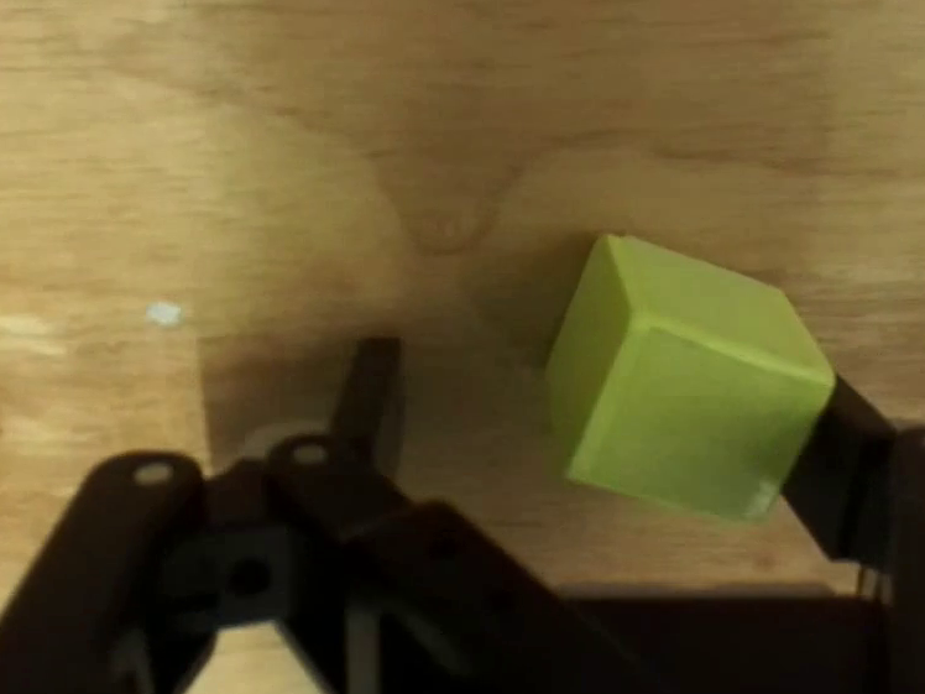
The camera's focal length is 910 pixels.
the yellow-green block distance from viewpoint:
12.9 cm
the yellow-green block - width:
4.2 cm
